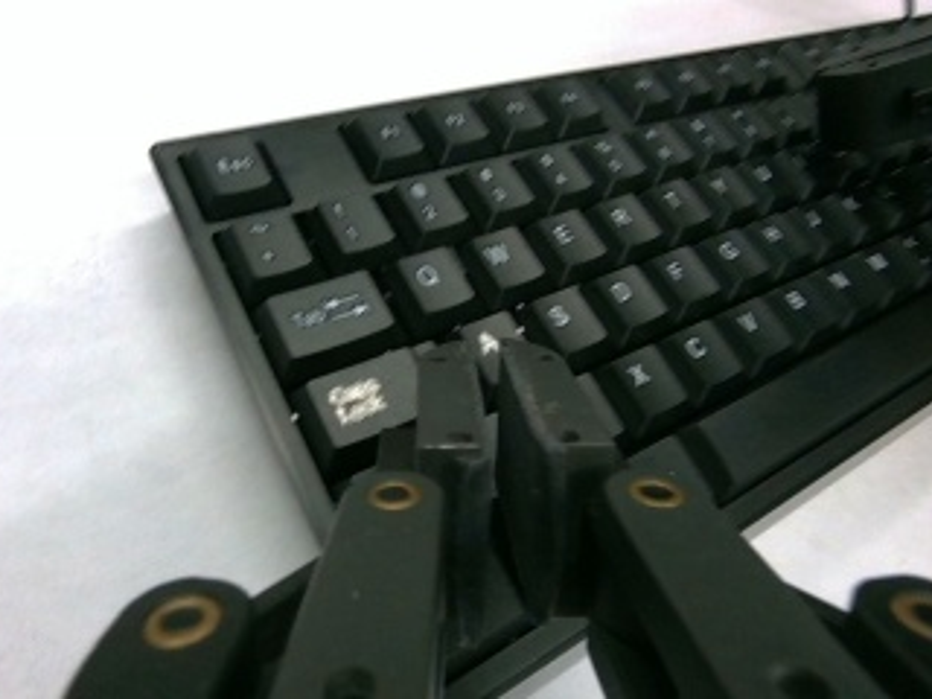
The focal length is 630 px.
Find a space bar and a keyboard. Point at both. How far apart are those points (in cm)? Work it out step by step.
Space bar: pixel (787, 415), depth ≈ 14.2 cm
Keyboard: pixel (613, 214), depth ≈ 15.7 cm
Gap across the image ≈ 6.0 cm
Depth gap = 15.7 - 14.2 = 1.5 cm
Straight-line distance = √(gap across the image² + depth gap²) = √(6.0² + 1.5²) = 6.2 cm
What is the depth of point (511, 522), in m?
0.09
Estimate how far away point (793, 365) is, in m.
0.15
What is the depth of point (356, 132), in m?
0.15
